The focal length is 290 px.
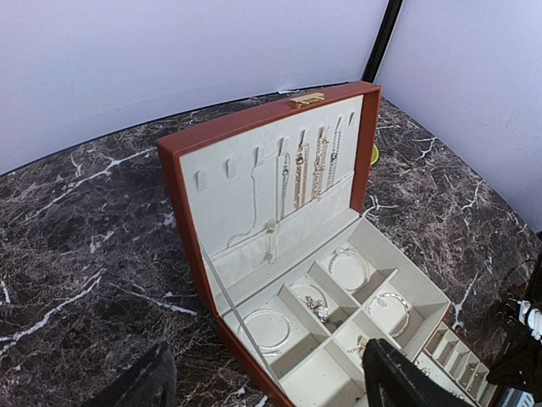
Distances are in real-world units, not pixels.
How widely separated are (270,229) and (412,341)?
235 millimetres

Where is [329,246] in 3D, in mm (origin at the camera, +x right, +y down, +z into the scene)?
(81, 51, 350)

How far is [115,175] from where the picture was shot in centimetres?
43.0

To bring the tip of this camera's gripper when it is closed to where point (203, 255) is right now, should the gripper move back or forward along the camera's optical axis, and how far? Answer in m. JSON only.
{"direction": "forward", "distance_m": 0.128}

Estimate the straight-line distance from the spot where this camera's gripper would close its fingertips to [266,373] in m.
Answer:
0.163

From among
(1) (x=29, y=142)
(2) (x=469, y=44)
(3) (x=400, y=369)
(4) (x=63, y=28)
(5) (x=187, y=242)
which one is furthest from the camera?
(2) (x=469, y=44)

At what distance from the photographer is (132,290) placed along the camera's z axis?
1.039ft

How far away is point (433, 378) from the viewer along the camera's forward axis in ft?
0.870

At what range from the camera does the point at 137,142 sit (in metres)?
0.488

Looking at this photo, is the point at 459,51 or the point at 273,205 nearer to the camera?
the point at 273,205

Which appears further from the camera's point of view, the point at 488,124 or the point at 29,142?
the point at 488,124

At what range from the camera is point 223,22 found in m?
0.495

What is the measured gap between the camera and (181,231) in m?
0.206

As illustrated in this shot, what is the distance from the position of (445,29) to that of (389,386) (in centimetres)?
88.4

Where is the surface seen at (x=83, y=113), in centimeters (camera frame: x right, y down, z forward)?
(-33.8, -17.1, 45.3)

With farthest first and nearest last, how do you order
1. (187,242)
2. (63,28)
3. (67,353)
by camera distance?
(63,28) → (67,353) → (187,242)

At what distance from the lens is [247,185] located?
235 mm

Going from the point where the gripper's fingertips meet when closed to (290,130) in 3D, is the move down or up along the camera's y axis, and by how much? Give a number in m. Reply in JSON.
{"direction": "up", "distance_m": 0.116}

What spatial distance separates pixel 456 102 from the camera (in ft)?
2.180

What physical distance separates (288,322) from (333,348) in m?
0.061

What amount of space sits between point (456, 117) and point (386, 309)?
64.6 centimetres

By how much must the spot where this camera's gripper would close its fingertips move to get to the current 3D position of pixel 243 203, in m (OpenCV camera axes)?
(-0.020, -0.055, 0.150)

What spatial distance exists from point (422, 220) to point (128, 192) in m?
0.495

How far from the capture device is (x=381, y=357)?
0.261 feet

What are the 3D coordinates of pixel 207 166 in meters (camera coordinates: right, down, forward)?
(-0.039, -0.026, 0.198)

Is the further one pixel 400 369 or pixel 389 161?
pixel 389 161

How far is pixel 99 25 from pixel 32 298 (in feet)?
1.392
